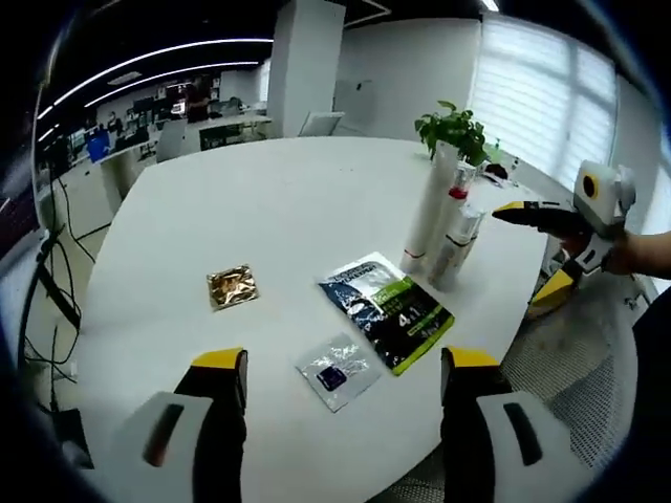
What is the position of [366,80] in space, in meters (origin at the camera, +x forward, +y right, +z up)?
(2.585, 0.387, 2.561)

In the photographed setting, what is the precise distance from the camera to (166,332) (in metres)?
0.190

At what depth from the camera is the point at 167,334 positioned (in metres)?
0.189

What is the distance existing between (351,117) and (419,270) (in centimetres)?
351.6

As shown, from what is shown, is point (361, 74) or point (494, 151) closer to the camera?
point (494, 151)

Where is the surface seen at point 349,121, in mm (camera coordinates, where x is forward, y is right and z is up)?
(3159, 146, 2108)

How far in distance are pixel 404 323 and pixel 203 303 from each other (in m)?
0.249

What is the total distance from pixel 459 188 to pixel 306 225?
10.31 inches

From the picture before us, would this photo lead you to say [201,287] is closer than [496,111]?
Yes

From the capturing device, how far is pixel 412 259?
307 mm

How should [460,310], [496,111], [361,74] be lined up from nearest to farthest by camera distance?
[460,310]
[496,111]
[361,74]

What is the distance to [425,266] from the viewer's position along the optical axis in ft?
1.058

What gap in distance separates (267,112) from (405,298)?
3305 mm

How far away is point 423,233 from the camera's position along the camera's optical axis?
281 millimetres

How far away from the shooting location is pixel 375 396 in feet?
0.587

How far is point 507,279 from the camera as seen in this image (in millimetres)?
336

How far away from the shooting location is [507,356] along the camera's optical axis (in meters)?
0.218

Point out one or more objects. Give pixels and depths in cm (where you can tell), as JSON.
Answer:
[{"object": "table", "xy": [262, 199], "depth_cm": 45.7}, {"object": "blinds", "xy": [545, 73]}]
